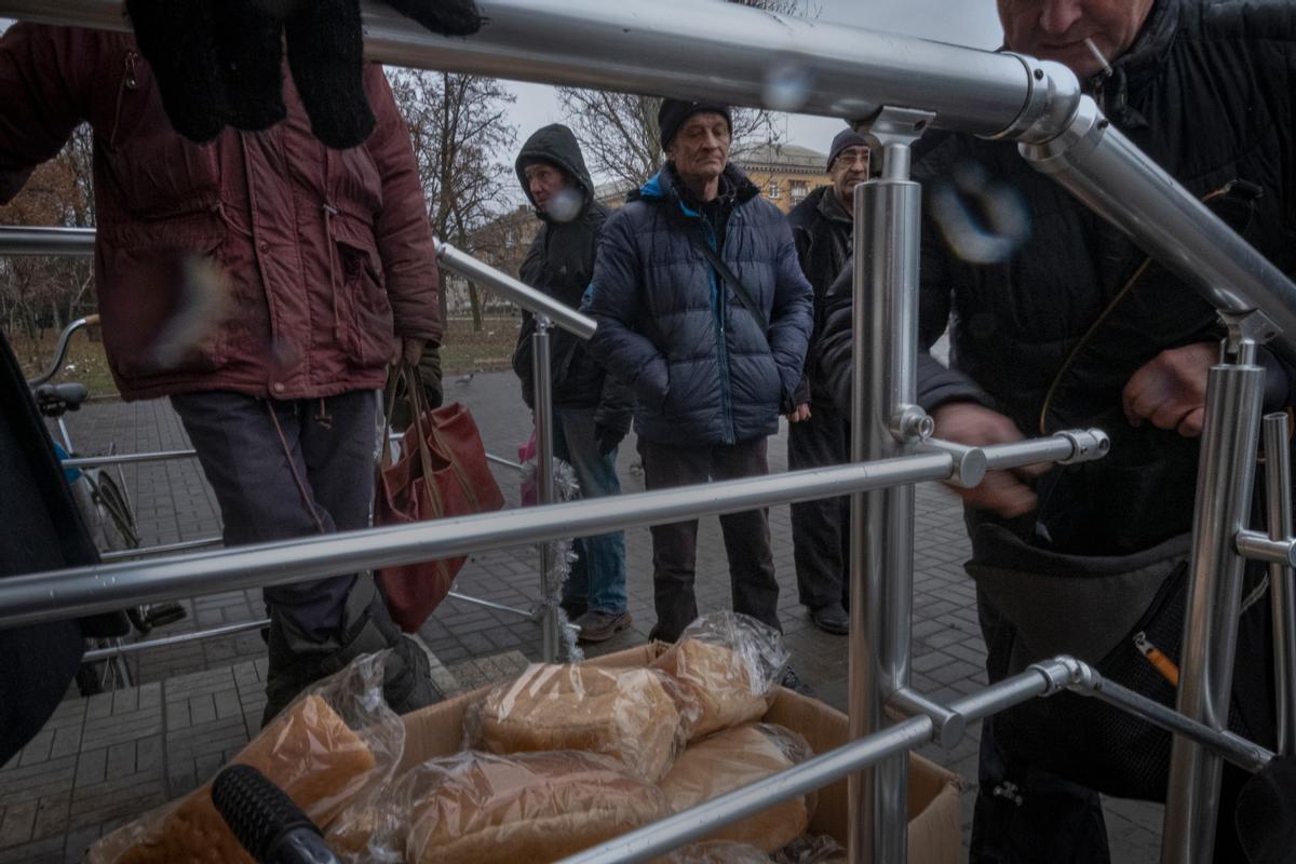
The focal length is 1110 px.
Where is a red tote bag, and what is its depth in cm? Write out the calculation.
Position in the image: (430, 495)
Opposite edges: (409, 632), (443, 407)
Span in pixels = √((443 − 409)² + (632 − 407)²) = 228 px
Real span ≈ 48.2 cm
Depth = focal length × real span ÷ span in pixels = 1110 × 48.2 ÷ 228 = 234.7 cm
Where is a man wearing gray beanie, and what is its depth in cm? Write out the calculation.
Position in the image: (701, 343)
Opposite edges: (691, 105), (790, 680)
Span in pixels = √((790 − 691)² + (680 − 105)²) = 583 px
Real span ≈ 165.0 cm
Depth = focal length × real span ÷ span in pixels = 1110 × 165.0 ÷ 583 = 314.2 cm
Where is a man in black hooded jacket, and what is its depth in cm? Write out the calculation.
Position in the image: (576, 368)
Opposite edges: (549, 127), (603, 640)
Span in pixels = √((603 − 549)² + (640 − 127)²) = 516 px
Real span ≈ 174.3 cm
Depth = focal length × real span ÷ span in pixels = 1110 × 174.3 ÷ 516 = 374.9 cm
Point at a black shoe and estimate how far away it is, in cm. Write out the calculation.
Position in the image: (328, 662)
Opposite edges: (267, 670), (430, 661)
Span in pixels = √((430 − 267)² + (670 − 661)²) = 163 px
Real span ≈ 33.2 cm
Depth = focal length × real span ÷ span in pixels = 1110 × 33.2 ÷ 163 = 226.1 cm
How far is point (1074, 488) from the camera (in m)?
1.803
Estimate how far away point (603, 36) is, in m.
1.070
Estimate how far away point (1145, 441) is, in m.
1.725
